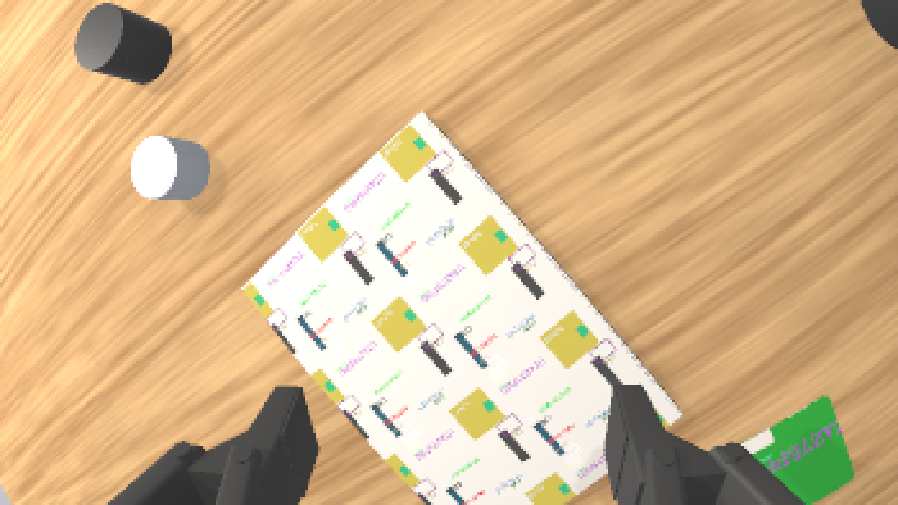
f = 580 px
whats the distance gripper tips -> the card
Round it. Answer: 20 cm
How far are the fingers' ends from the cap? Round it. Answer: 20 cm
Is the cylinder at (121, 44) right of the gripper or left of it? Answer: left
